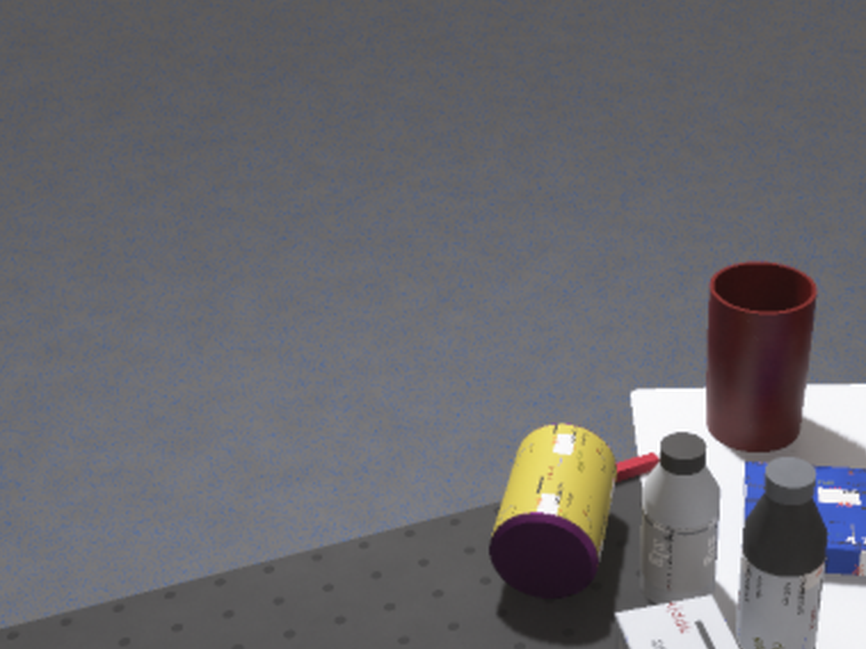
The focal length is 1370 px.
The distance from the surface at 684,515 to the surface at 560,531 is 8.2cm.
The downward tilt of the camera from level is 31 degrees.
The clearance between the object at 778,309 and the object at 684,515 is 13.6cm.
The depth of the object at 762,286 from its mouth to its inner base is 12.4cm.
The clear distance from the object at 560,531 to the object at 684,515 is 2.6cm.
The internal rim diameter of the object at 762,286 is 7.4cm.
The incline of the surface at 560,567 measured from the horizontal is 90 degrees.
